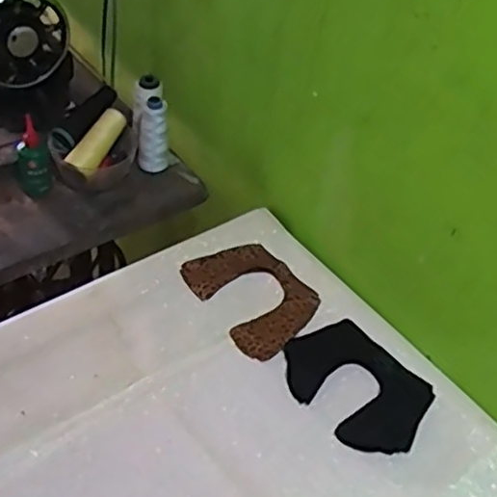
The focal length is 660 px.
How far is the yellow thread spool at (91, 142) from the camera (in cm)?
93.9
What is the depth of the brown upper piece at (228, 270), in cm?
81.7
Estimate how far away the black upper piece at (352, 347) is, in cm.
73.8
